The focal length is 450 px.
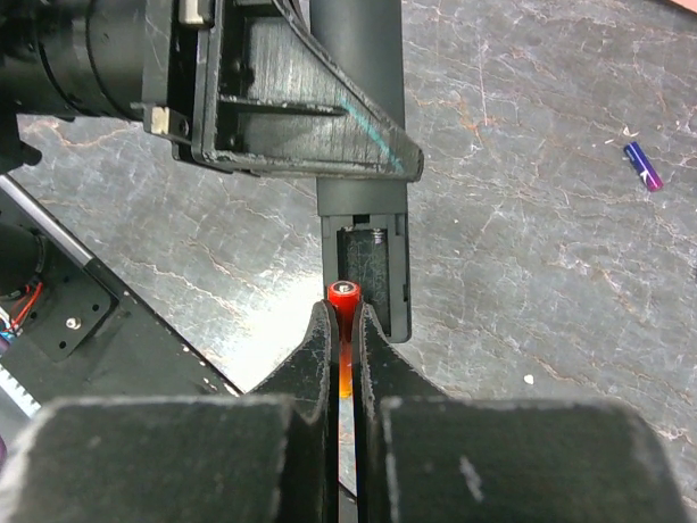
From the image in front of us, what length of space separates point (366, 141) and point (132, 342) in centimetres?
29.7

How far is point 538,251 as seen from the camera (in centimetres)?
35.6

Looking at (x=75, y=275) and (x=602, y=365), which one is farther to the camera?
(x=75, y=275)

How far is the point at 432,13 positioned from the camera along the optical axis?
416mm

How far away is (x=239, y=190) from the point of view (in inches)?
15.57

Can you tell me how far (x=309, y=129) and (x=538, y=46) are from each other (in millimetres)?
323

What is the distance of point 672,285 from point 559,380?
11.6cm

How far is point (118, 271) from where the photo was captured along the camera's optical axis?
390 mm

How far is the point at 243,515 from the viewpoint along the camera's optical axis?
30 mm

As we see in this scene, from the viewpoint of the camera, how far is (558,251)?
35.4cm

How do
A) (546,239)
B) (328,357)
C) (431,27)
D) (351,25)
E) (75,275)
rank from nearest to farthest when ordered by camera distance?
(328,357) < (351,25) < (546,239) < (75,275) < (431,27)

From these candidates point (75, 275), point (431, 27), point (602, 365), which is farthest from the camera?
point (431, 27)

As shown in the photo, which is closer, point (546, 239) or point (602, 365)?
point (602, 365)

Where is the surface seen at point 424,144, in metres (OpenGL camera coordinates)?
(0.067, 0.102, -0.387)

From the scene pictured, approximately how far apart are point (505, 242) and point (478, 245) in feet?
0.07

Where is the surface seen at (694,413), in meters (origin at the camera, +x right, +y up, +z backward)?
(0.252, -0.111, -0.318)

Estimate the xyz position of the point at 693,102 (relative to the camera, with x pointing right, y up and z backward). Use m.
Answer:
(0.293, 0.135, -0.370)

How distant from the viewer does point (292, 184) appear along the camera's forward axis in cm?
39.1

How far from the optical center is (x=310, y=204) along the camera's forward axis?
386 mm

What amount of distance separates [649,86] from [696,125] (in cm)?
5.0

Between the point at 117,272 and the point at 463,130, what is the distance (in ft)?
1.07

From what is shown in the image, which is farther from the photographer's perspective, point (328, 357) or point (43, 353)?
point (43, 353)

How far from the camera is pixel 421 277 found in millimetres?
362
